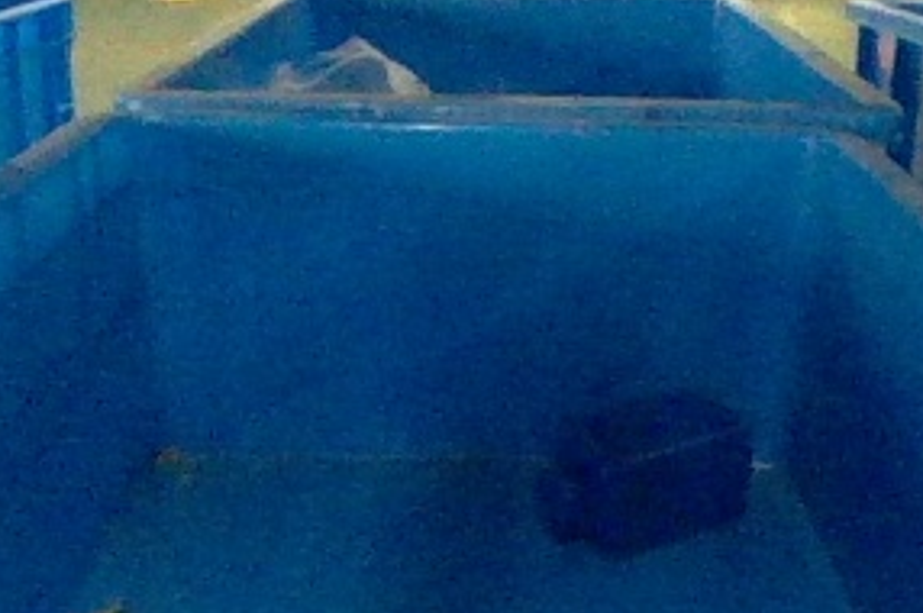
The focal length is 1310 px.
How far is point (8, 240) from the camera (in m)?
0.420
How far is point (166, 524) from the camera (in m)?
0.538
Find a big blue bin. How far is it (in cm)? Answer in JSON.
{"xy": [643, 53], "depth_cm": 99.3}
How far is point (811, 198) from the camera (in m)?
0.546
